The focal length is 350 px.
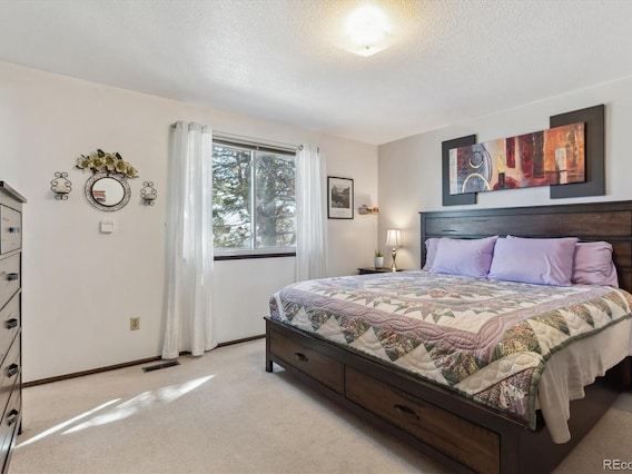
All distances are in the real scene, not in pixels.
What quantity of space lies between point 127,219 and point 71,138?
2.53ft

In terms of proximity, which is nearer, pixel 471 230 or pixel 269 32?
pixel 269 32

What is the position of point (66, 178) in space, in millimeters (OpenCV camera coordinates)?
(-2036, -477, 2869)

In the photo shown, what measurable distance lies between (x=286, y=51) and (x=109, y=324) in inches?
105

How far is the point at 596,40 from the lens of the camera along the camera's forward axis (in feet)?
7.48

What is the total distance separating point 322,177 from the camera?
4.32m

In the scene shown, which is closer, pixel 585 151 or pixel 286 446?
pixel 286 446

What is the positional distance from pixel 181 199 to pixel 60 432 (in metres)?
1.97

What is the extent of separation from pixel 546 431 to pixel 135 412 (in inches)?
91.7

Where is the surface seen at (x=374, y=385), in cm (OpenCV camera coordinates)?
(33, 84, 197)

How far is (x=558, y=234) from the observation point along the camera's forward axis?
3113 mm

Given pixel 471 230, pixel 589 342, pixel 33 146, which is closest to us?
pixel 589 342

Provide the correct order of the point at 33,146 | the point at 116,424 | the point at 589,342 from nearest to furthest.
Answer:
1. the point at 589,342
2. the point at 116,424
3. the point at 33,146

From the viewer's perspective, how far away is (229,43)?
2334 millimetres

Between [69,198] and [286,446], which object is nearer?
[286,446]

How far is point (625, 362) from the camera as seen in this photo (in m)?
2.50

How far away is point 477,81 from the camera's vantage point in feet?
9.60

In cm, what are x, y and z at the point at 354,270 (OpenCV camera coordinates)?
(53, 47, 483)

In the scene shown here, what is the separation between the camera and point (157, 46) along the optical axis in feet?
7.80

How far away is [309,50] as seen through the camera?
2.42 m

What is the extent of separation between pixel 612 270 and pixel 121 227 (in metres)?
4.06

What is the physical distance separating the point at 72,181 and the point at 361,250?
3376mm

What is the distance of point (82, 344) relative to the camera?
9.64 feet
